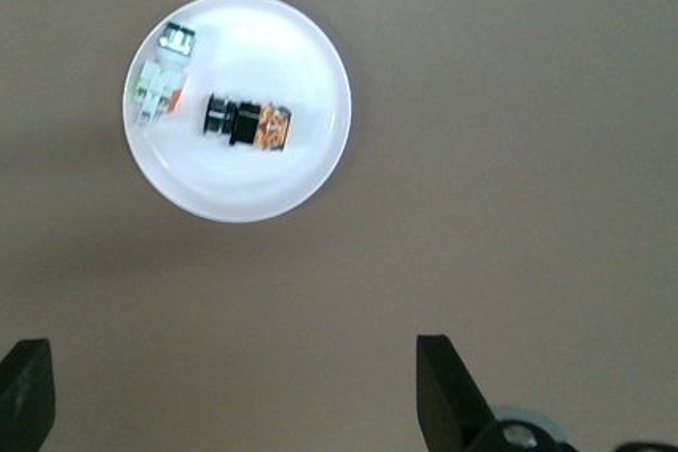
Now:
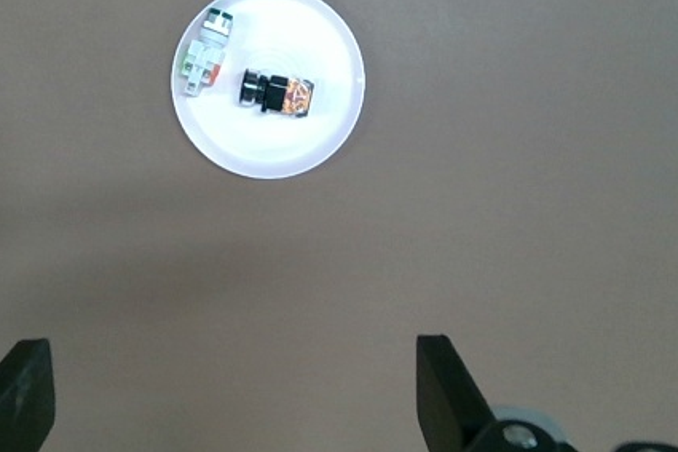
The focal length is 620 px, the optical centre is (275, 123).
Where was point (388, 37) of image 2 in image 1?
[379, 55]
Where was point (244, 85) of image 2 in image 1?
[209, 113]
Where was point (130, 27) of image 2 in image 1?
[74, 42]
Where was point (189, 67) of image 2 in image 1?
[142, 93]
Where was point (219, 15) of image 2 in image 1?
[178, 31]
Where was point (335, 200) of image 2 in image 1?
[316, 243]
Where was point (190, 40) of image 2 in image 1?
[144, 61]
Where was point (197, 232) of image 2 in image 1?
[156, 279]
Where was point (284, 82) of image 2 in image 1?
[256, 110]
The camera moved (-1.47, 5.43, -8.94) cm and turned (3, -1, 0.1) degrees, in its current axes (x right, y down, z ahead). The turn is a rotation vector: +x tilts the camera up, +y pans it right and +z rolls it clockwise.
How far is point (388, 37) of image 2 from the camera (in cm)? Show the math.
Same point in image 1: (379, 55)
Lens distortion: small
Without the rotation = (379, 55) rotated by (-3, 1, -0.1) degrees = (390, 87)
Disparity in y = 87 − 37 = 50 px
Pixels from centre = 87 − 123 = -36 px
Depth = (focal length × move down − pixels from centre × move ahead) / disparity = (620 × 5.43 − (-36) × (-8.94)) / 50 = (3366.6 − 321.84) / 50 = 3044.76 / 50 = 60.9 cm
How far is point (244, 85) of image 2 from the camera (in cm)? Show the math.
Same point in image 1: (209, 113)
Lens distortion: small
Without the rotation = (209, 113) rotated by (-3, 1, -0.1) degrees = (220, 146)
Disparity in y = 146 − 85 = 61 px
Pixels from centre = 146 − 123 = 23 px
Depth = (focal length × move down − pixels from centre × move ahead) / disparity = (620 × 5.43 − 23 × (-8.94)) / 61 = (3366.6 − (-205.62)) / 61 = 3572.22 / 61 = 58.6 cm
